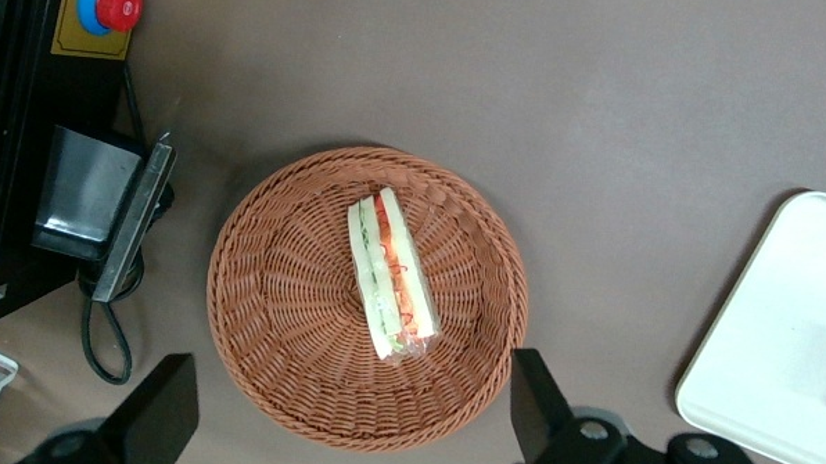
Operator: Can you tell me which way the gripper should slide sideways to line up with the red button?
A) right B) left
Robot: B
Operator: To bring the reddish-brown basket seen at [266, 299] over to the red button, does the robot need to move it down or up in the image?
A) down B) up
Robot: B
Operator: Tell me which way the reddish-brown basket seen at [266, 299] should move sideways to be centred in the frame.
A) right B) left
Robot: A
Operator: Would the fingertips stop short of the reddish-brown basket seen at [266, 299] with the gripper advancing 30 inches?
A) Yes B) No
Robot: B
